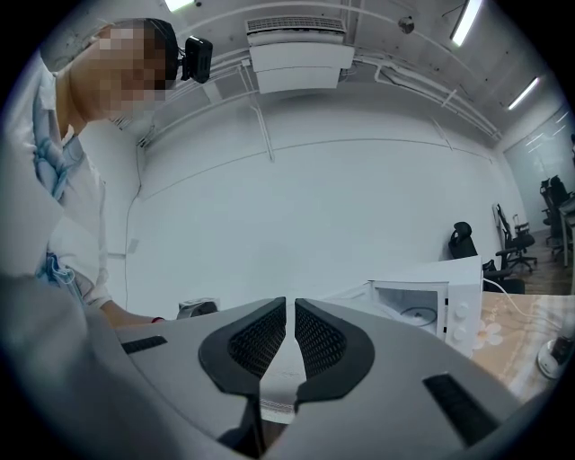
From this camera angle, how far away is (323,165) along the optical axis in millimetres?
1053

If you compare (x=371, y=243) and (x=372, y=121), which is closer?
(x=371, y=243)

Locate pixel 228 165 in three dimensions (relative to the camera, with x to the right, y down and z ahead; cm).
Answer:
(-53.5, -59.1, 110.5)

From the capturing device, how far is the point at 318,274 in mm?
930

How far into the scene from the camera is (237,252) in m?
0.985

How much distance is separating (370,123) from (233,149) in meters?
1.480

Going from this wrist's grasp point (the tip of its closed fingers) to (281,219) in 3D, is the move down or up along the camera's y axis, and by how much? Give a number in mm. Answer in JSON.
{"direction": "up", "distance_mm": 138}

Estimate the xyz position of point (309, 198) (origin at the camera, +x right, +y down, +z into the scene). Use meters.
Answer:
(0.165, -0.253, 1.016)

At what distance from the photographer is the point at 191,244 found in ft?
3.335

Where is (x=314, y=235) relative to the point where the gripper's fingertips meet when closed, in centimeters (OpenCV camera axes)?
(20.2, -1.9, 86.5)

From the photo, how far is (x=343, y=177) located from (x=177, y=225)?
1523 mm

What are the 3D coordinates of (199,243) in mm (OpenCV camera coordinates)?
(-739, 107, 1014)

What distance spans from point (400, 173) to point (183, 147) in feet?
7.515

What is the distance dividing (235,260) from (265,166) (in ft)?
2.638

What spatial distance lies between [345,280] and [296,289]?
35.7 centimetres

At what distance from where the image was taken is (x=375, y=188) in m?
1.000

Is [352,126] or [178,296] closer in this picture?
[178,296]

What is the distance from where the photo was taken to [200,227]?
3.391 ft

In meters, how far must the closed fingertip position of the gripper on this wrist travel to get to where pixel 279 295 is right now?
0.914

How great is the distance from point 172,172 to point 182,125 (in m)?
0.768

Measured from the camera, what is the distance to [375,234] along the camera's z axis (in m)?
0.946

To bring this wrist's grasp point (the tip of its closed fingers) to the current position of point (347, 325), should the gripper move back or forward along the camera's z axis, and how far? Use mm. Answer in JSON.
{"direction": "back", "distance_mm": 45}

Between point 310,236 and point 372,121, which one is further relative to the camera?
point 372,121

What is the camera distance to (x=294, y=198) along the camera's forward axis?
102.3 centimetres

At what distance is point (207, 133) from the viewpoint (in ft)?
3.902
